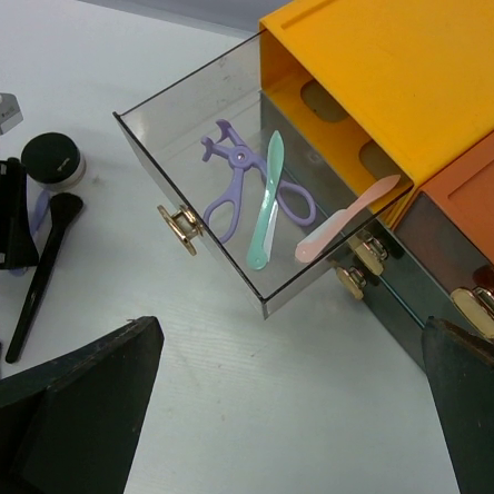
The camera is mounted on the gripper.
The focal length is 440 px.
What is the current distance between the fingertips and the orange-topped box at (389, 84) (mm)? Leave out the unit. 214
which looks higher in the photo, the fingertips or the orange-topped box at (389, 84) the orange-topped box at (389, 84)
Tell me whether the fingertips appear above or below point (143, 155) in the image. below
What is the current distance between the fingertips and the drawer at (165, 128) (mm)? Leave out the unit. 230
